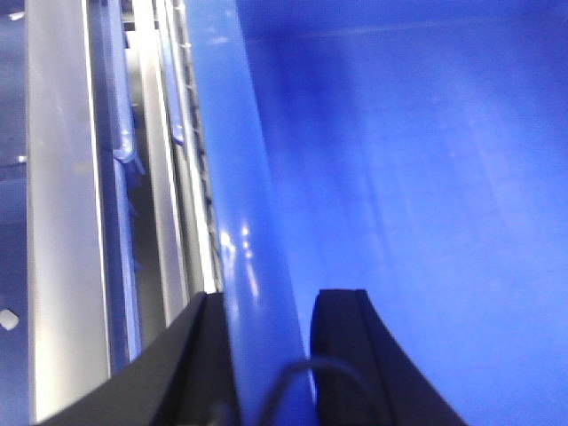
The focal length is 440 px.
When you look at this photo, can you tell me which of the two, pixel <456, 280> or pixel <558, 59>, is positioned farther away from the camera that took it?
Seen from the camera, of pixel <456, 280> and pixel <558, 59> the further one is pixel <558, 59>.
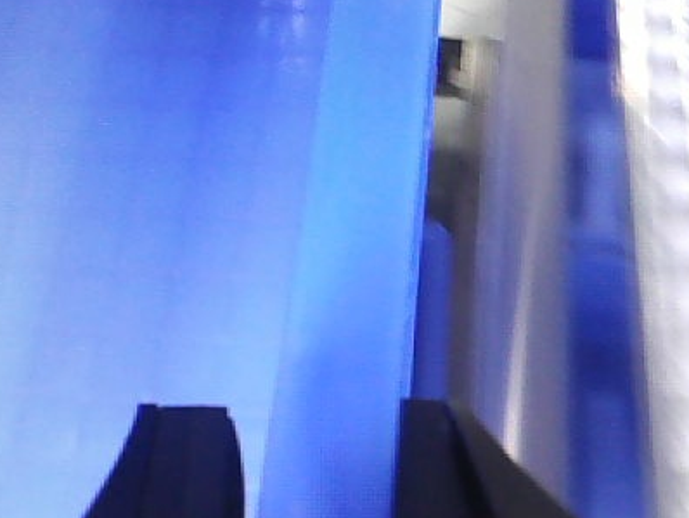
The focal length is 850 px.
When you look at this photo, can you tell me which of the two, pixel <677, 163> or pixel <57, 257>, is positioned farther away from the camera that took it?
Seen from the camera, of pixel <677, 163> and pixel <57, 257> the further one is pixel <677, 163>.
